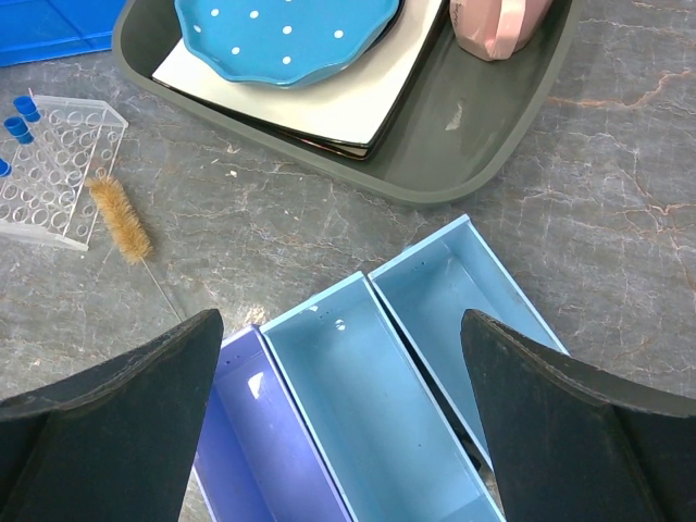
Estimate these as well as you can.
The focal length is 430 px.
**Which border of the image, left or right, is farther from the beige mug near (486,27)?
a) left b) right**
a

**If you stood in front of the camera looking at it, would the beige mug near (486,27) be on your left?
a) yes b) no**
a

